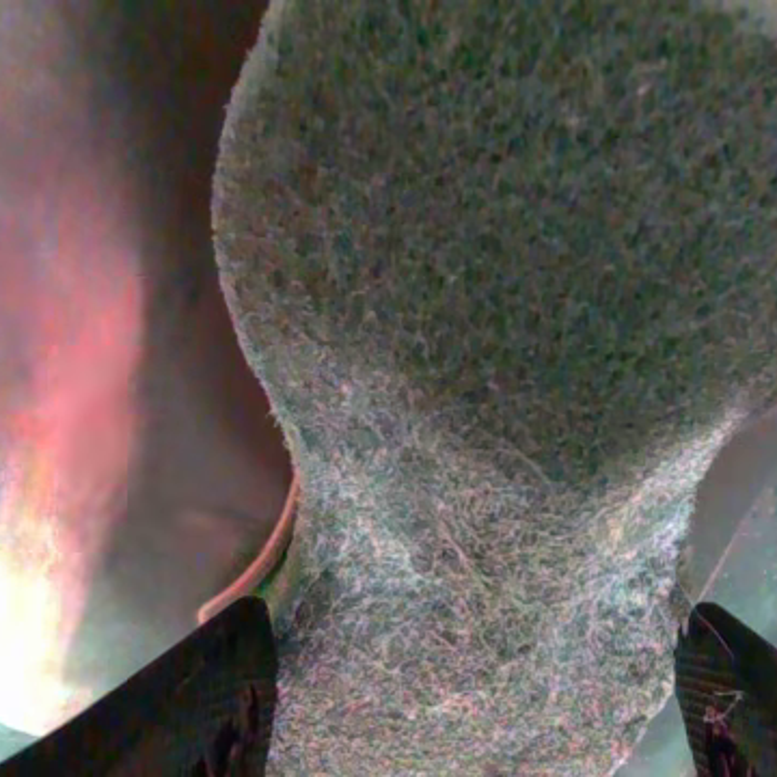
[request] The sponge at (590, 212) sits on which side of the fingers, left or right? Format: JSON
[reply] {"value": "right"}
